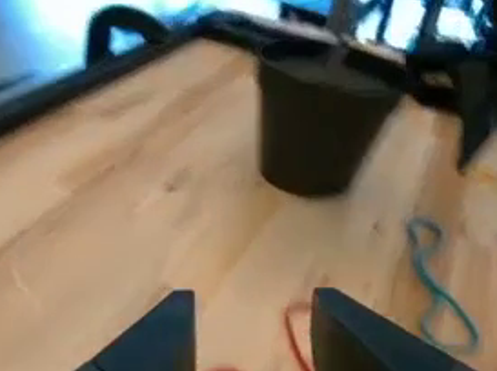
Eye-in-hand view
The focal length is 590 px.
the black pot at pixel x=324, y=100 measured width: 92 mm
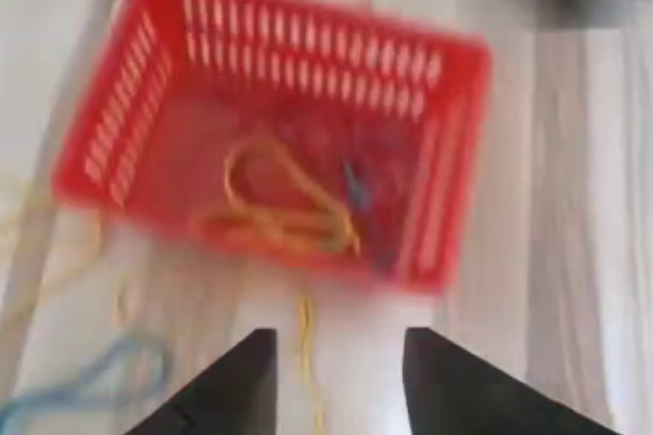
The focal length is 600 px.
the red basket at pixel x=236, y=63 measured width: 155 mm
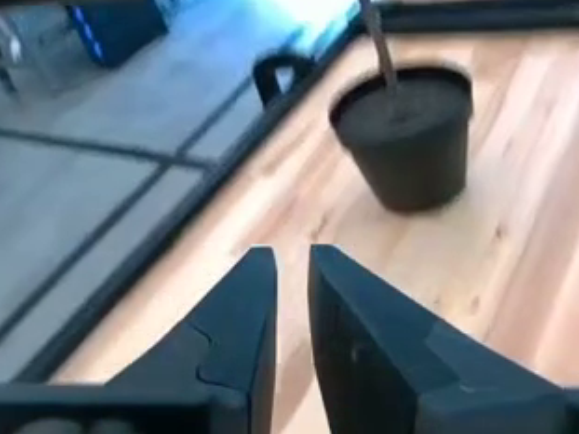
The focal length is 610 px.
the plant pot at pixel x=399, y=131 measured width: 104 mm
